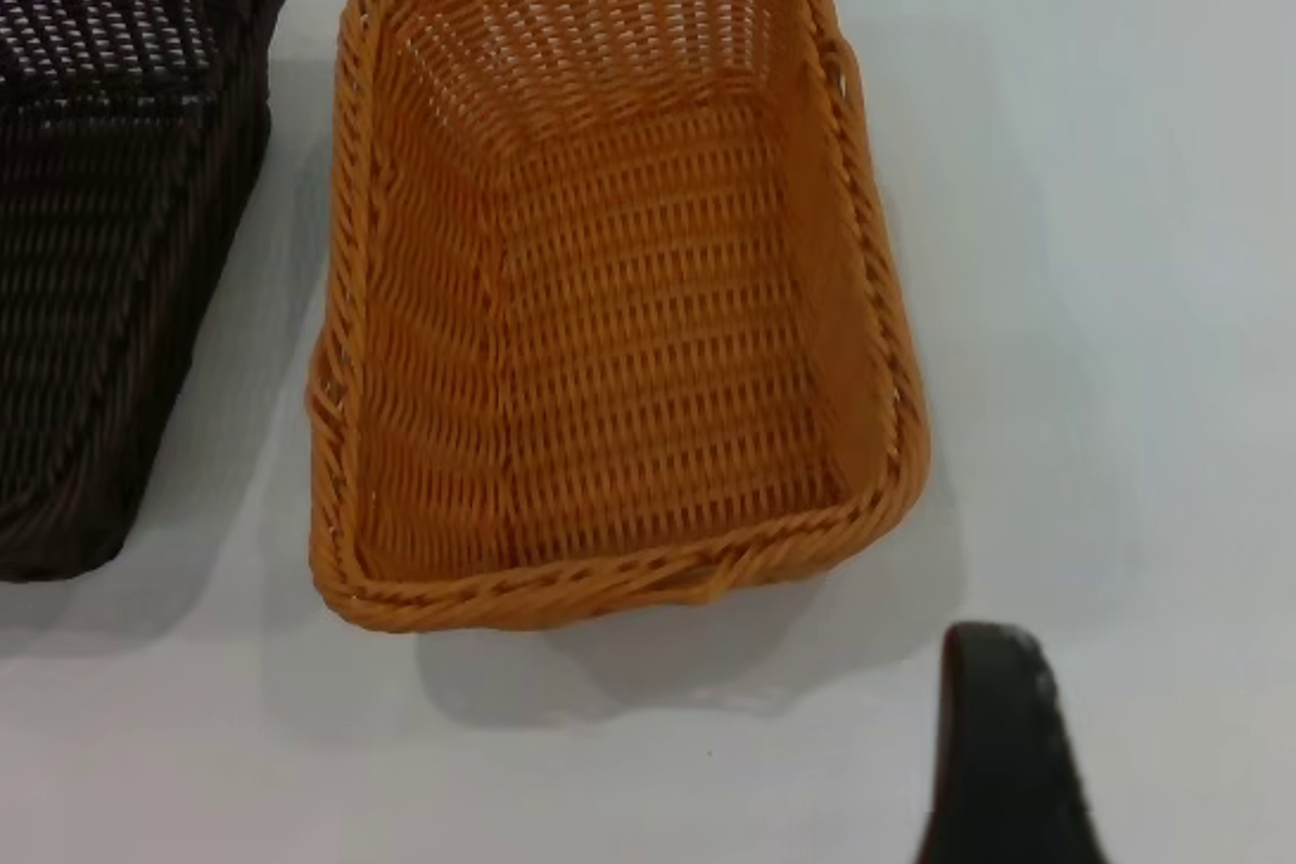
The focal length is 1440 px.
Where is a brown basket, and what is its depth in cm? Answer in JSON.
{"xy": [611, 274], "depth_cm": 56.9}
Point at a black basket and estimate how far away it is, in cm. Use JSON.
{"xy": [110, 202], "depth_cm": 63.3}
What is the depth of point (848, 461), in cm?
49.1
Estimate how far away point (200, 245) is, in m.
0.57
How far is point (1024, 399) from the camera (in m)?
0.52
